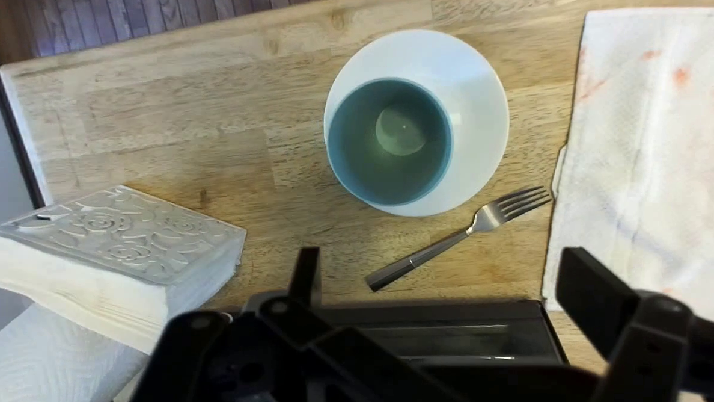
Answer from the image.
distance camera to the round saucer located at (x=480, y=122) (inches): 16.3
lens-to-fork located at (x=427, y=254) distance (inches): 18.1
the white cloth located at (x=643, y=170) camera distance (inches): 15.8
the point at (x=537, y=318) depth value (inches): 15.8
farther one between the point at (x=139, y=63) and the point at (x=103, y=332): point at (x=139, y=63)
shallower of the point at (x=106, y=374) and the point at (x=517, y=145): point at (x=106, y=374)
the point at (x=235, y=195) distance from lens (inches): 18.9
